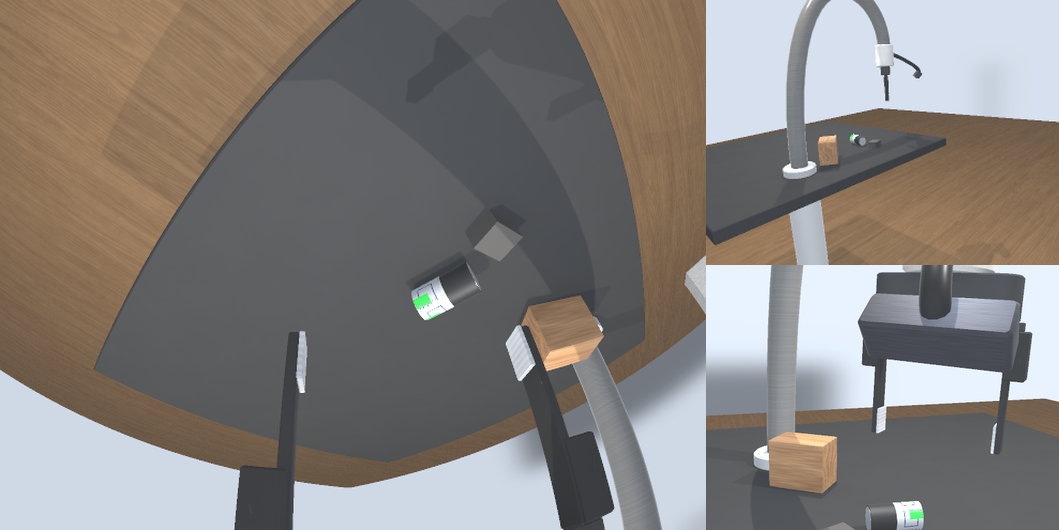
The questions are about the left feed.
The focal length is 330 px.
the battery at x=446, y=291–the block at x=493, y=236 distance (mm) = 68
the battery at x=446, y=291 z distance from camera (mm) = 298
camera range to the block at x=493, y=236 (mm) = 268
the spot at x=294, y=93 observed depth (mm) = 196
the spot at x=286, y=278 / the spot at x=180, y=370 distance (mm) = 260
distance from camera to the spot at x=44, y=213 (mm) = 1050
